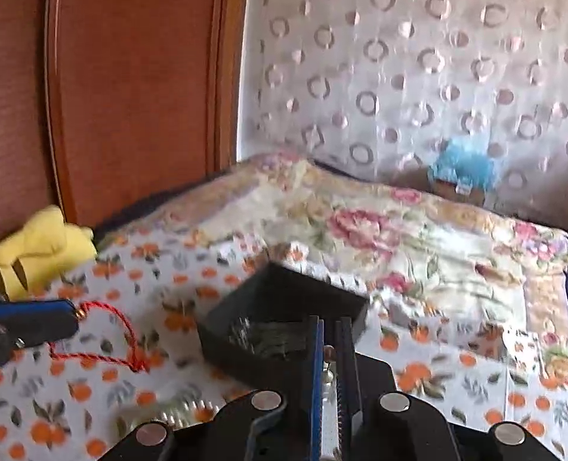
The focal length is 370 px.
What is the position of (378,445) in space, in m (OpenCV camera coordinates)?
(0.019, 0.047, 0.068)

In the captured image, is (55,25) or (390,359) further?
(55,25)

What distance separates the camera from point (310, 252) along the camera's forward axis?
105.9 cm

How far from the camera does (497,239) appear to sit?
1176mm

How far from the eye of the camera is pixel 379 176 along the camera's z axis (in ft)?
7.179

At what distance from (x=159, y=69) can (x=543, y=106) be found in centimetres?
185.2

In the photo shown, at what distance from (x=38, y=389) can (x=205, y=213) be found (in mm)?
853

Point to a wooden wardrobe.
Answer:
(33, 46)

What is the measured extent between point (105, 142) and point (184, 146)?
0.381 metres

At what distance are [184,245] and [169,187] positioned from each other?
0.870m

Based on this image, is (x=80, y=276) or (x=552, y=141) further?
(x=552, y=141)

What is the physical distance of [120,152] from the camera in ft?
3.542

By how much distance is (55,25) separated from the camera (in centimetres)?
69.7

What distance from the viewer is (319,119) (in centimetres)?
222.2

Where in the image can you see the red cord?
[138,364]

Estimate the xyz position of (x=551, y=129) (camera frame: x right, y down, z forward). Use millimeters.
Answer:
(1424, -566, 1547)

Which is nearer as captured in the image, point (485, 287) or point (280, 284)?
point (280, 284)

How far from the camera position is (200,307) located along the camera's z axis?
1.426 feet

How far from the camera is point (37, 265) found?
0.648m
